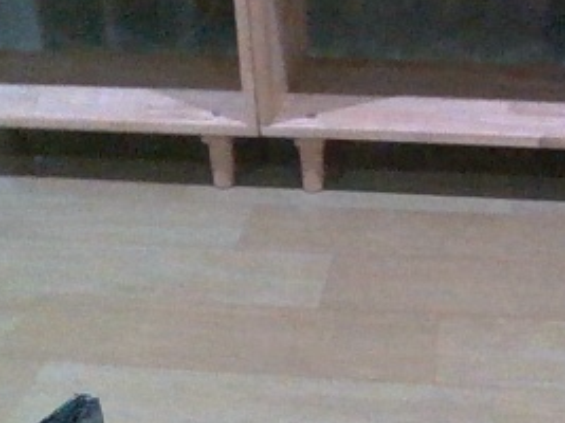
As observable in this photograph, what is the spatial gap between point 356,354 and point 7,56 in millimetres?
878

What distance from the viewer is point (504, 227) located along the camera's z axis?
1.12m

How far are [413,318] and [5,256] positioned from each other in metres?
0.54

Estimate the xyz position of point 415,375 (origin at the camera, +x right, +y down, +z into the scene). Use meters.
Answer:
(0.142, 0.174, 0.881)

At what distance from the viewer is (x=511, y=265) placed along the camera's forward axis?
1.04 meters

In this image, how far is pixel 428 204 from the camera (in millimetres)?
1181

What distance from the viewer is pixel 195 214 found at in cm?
119.4

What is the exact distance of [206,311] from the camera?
3.281 feet

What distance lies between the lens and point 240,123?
121.8 cm

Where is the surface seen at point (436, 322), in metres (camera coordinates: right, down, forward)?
(0.178, 0.128, 0.955)

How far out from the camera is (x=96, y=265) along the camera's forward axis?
109.7 cm

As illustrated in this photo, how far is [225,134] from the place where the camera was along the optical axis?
1.23 meters

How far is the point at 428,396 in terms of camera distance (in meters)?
0.85

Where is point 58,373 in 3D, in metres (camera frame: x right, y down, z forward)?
(-0.238, 0.174, 0.925)

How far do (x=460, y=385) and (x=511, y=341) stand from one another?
3.75 inches
